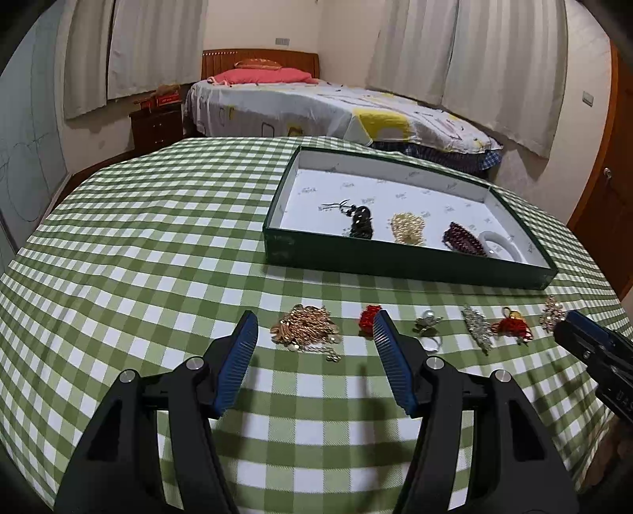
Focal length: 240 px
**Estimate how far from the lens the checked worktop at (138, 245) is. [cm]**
roughly 19.2 cm

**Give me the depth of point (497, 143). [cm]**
roughly 118.0 cm

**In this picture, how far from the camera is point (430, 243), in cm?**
roughly 23.8 cm

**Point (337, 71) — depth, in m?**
roughly 2.114 m

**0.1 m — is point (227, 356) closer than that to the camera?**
yes

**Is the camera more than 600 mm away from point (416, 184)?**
no

